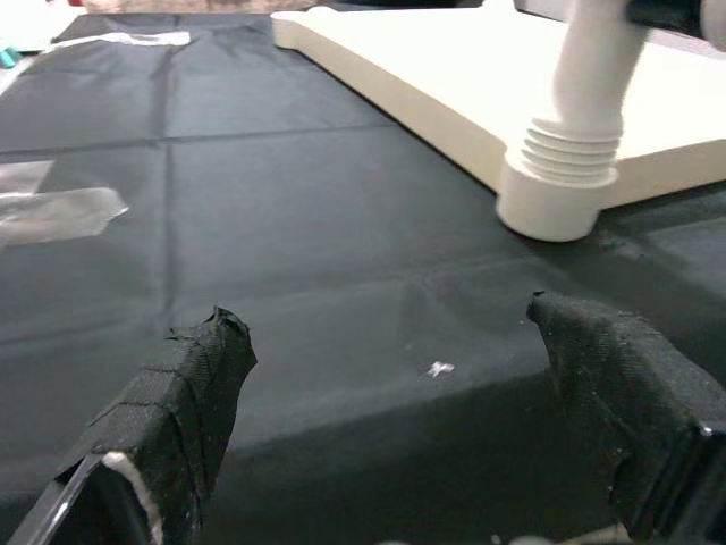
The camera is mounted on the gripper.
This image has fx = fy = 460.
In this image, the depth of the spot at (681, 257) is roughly 26 centimetres.
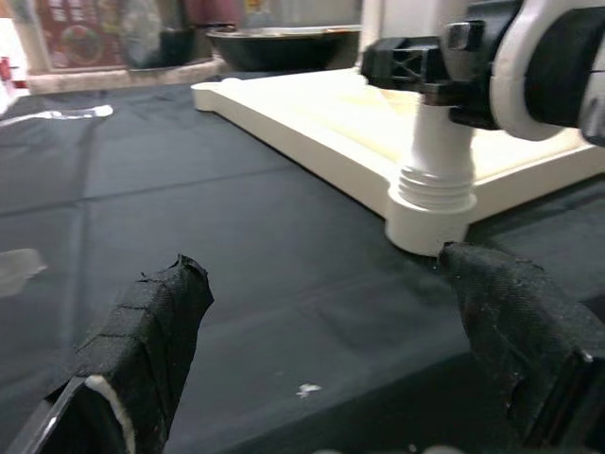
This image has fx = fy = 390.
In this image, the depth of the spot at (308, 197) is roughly 35 centimetres.
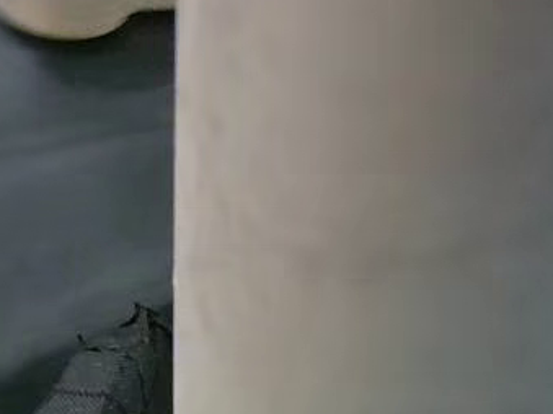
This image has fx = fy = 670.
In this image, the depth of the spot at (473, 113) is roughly 4 centimetres.
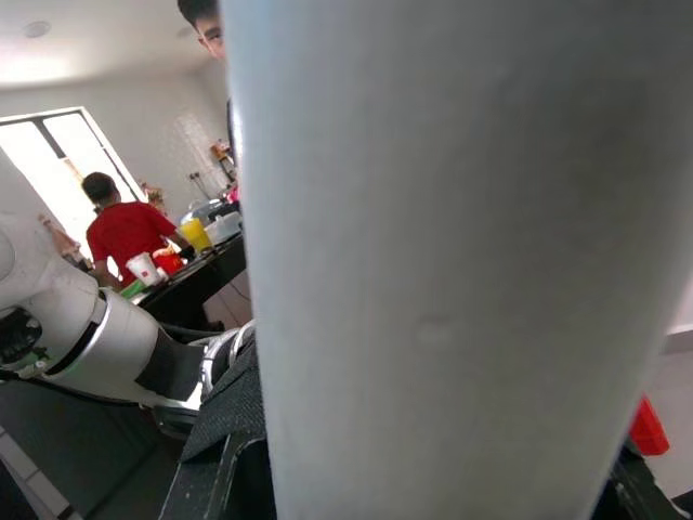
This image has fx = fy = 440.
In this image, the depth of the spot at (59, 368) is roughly 25 centimetres.
